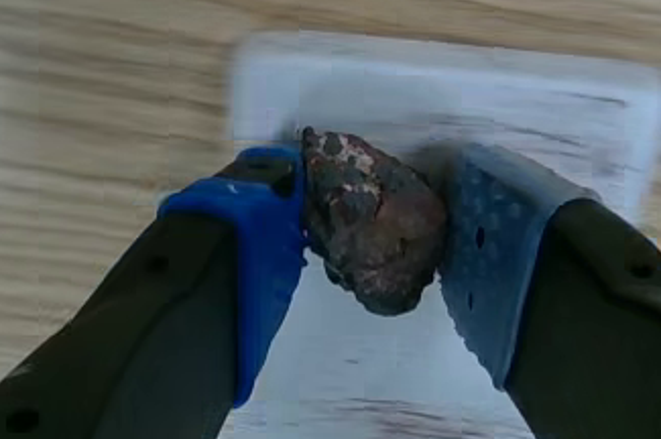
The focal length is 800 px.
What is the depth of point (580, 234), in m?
0.10
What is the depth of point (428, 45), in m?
0.11
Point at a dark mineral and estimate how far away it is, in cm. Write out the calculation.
Position in the image: (377, 222)
Opposite edges: (308, 221), (446, 221)
Size in pixels = 446 - 308 = 138 px
Actual size ≈ 2.3 cm
Depth = focal length * actual size / size in pixels = 800 * 2.3 / 138 = 13.3 cm
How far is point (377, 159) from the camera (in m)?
0.12
